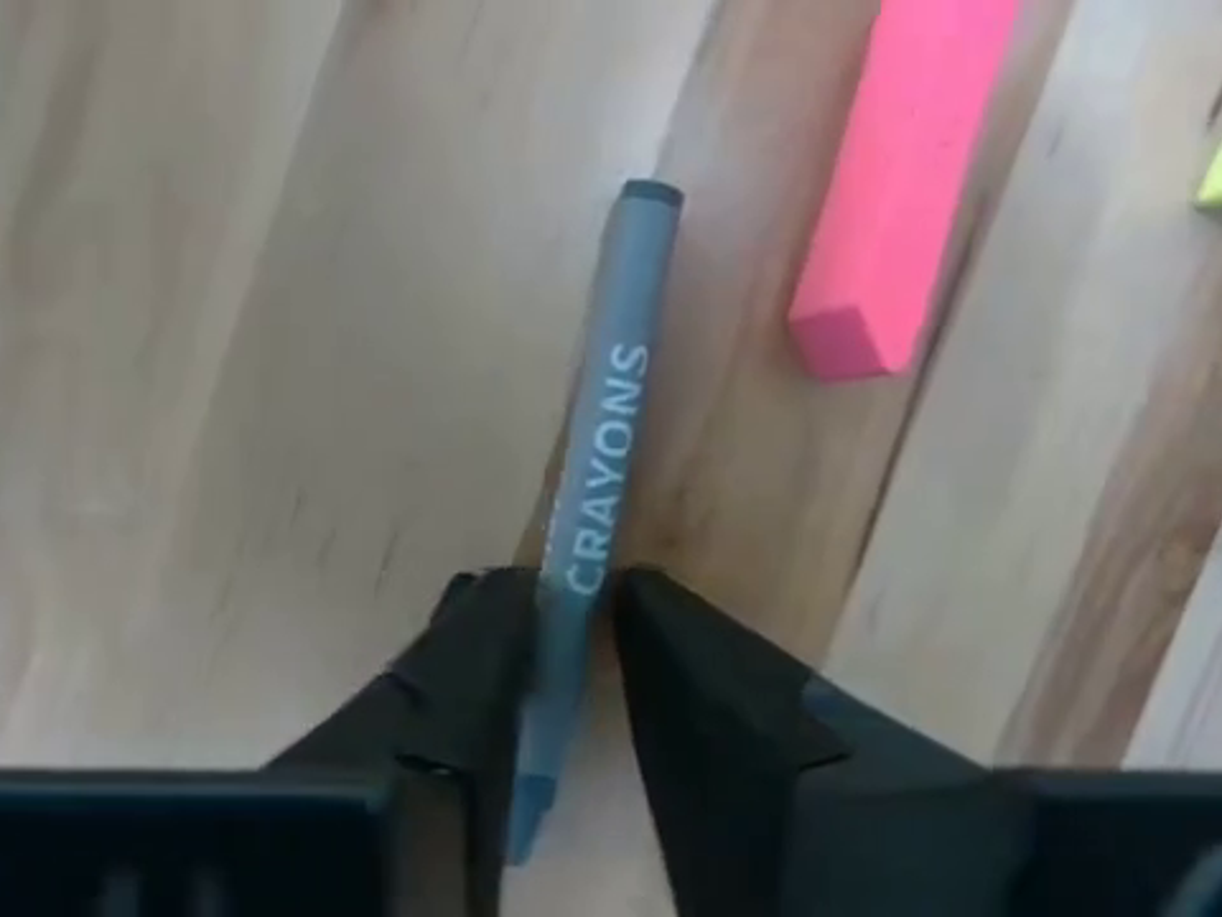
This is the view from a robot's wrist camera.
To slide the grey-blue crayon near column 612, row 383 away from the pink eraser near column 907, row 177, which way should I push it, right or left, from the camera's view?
left
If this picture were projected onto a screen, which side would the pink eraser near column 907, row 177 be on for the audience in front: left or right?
right
